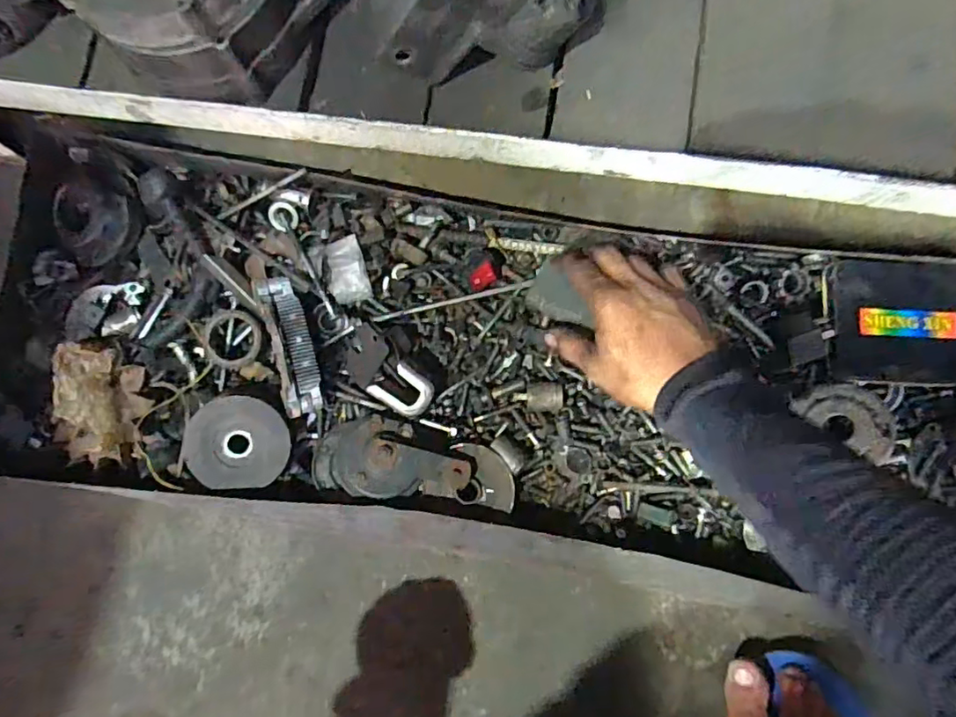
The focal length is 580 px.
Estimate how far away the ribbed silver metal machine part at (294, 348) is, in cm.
48.1
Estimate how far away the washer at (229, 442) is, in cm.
47.4
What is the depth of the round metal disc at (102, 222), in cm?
51.3
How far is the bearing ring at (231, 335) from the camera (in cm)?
49.3
